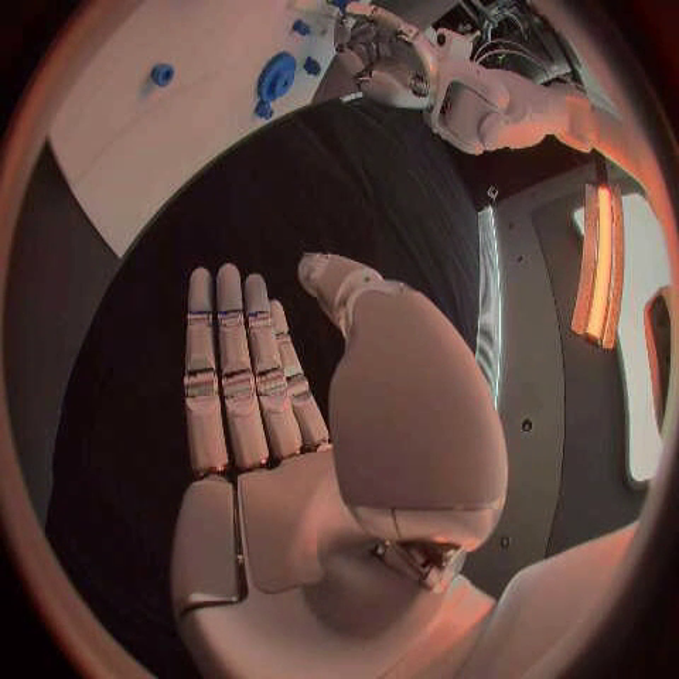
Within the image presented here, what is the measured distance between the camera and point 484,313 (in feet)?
4.464

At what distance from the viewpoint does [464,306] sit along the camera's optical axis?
1.231 meters

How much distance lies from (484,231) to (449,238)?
112.6cm

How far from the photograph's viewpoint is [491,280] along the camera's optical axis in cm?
143.3

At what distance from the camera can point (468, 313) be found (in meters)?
1.271

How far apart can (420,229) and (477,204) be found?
197.0 cm

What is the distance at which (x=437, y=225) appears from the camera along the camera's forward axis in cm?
112.7

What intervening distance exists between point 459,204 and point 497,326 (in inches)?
40.17

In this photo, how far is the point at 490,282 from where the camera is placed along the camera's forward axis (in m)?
1.436

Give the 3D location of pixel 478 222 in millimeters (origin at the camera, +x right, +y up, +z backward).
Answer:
(1794, 1160, -1810)

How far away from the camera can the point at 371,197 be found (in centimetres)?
76.5

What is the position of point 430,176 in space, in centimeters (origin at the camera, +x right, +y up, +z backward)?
(76.9, 104.8, -120.7)

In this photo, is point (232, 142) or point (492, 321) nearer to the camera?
point (232, 142)

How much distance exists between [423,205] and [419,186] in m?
0.137

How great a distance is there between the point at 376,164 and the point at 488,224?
6.274 ft

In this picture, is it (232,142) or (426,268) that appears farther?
(426,268)

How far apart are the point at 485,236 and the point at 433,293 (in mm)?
1542

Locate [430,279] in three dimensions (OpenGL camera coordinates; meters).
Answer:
(0.544, 0.271, -0.985)

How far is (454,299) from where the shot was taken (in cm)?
114.4

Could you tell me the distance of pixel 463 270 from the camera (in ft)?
4.229
